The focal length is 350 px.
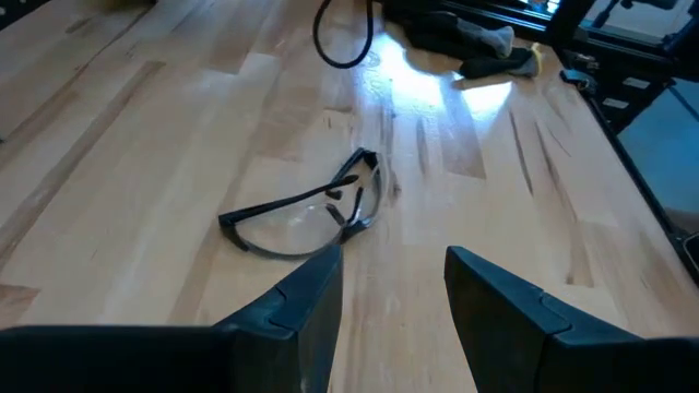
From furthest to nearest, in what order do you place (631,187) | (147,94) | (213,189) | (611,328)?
(631,187), (147,94), (213,189), (611,328)

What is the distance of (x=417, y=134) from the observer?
0.37 m

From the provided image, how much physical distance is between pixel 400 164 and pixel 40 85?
0.32 meters

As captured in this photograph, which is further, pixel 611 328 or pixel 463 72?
pixel 463 72

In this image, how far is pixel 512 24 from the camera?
57.2 cm

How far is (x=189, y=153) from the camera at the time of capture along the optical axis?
0.29m

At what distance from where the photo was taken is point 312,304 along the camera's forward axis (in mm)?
69

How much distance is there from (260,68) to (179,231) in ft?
0.72

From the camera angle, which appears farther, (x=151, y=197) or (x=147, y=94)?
(x=147, y=94)

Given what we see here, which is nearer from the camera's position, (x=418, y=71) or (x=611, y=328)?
(x=611, y=328)

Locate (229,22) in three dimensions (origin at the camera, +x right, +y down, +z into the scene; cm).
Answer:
(-15.1, -21.8, 43.0)

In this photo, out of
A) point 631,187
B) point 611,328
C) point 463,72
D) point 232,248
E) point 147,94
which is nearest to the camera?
point 611,328

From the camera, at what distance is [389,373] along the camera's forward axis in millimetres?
213

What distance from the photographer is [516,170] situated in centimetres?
36.2

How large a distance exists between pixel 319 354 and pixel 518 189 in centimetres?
32.0

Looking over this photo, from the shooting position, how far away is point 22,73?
0.31m

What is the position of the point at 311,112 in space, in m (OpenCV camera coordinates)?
(-0.041, -0.087, 0.352)

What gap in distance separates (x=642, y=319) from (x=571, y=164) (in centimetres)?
17.6

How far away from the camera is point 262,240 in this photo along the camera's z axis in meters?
0.25

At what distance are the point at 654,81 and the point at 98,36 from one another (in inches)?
32.65

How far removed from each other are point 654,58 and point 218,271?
2.475ft

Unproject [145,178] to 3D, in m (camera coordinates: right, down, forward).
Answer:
(-0.156, -0.016, 0.264)

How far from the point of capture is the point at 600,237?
32.6 cm
